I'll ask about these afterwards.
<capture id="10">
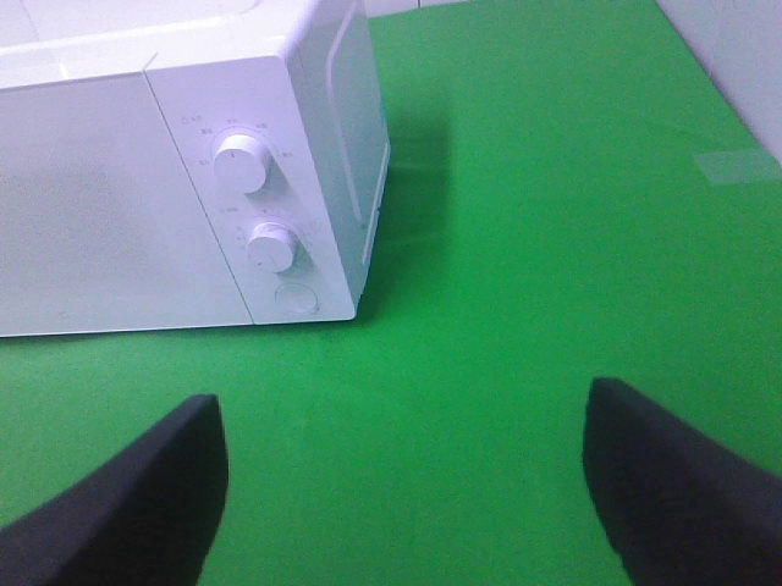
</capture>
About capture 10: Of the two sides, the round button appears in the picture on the left.
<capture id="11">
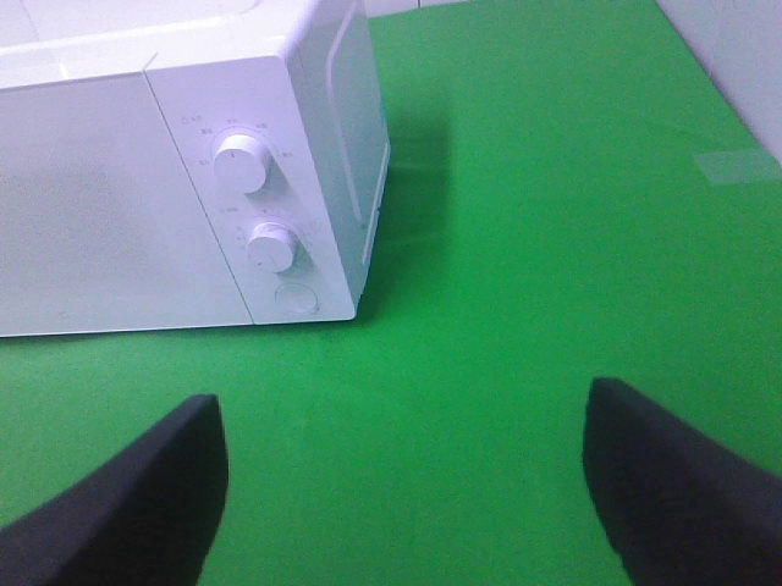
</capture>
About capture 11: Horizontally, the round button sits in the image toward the left.
